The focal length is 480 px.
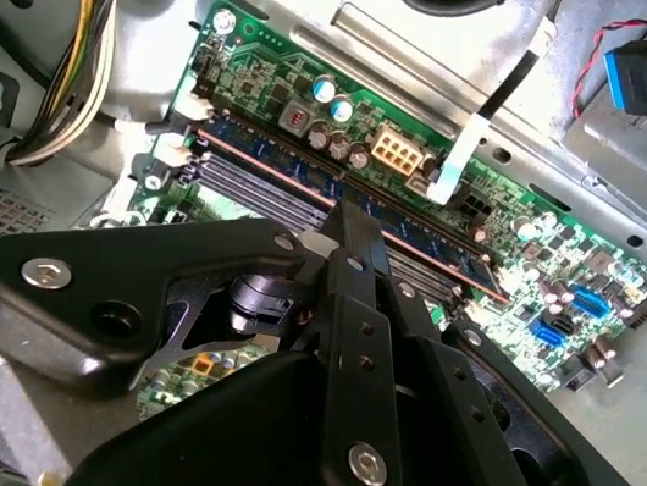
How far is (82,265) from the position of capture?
0.076 meters

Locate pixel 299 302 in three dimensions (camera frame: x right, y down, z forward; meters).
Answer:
(-0.005, 0.014, 0.111)

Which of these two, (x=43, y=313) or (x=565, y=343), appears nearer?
(x=43, y=313)

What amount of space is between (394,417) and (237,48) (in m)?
0.151

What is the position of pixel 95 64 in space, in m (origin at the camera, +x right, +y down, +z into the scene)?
(-0.087, -0.068, 0.185)

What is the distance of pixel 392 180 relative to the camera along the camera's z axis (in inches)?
7.94

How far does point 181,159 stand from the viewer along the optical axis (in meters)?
0.186

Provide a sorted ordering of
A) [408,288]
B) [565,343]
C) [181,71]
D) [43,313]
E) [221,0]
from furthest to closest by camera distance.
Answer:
[565,343] → [181,71] → [221,0] → [408,288] → [43,313]

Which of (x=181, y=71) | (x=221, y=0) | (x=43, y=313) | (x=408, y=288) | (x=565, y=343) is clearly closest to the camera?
(x=43, y=313)

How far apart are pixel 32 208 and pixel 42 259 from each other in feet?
0.401

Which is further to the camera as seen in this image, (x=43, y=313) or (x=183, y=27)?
(x=183, y=27)

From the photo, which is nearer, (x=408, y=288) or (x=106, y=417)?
(x=106, y=417)

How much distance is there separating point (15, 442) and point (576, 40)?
0.216 meters

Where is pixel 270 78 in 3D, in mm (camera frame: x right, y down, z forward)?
(-20, -63, 185)

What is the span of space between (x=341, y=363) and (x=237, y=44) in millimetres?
141

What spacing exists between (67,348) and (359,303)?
0.054 m

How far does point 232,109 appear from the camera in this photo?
0.186m

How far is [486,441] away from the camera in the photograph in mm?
74

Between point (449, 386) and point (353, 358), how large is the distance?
0.72 inches

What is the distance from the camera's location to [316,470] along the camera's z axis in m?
0.060

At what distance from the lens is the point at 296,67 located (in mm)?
182

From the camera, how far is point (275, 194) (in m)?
0.203

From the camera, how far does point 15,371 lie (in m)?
0.066
